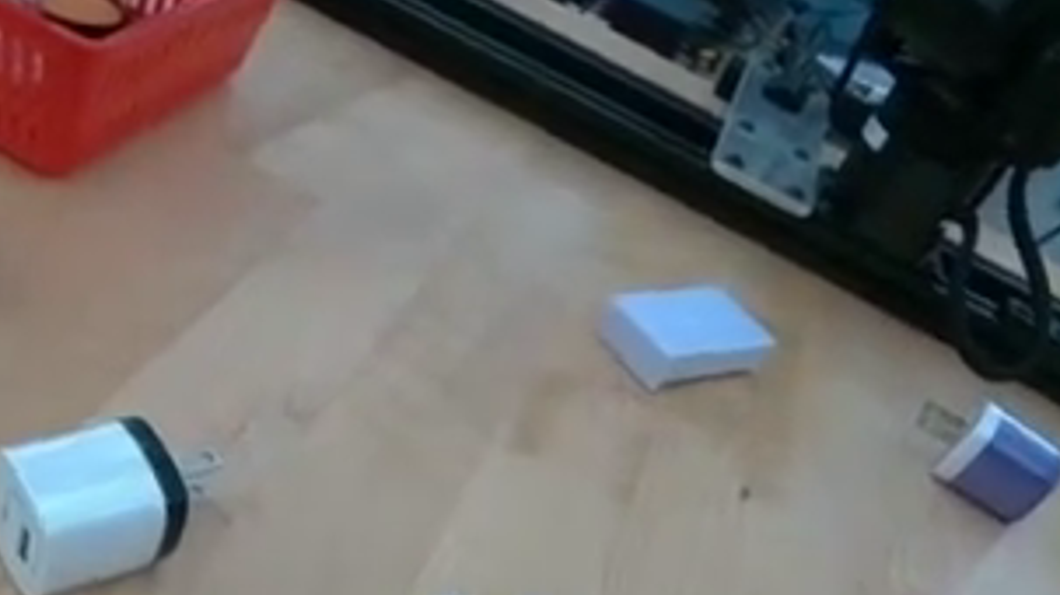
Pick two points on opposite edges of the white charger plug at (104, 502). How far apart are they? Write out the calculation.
Physical size ≈ 3.2 cm
Opposite edges: (85, 430), (123, 572)
Size in pixels = sqrt((123 - 85)^2 + (572 - 430)^2) = 147 px
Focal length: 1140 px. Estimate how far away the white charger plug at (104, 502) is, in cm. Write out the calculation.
Depth = focal length * physical size / size in pixels = 1140 * 3.2 / 147 = 24.8 cm
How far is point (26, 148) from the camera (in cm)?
35.4
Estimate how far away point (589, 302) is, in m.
0.426
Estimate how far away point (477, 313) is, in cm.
39.3
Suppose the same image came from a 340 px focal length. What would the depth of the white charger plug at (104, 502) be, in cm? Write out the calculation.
Depth = focal length * physical size / size in pixels = 340 * 3.2 / 147 = 7.4 cm
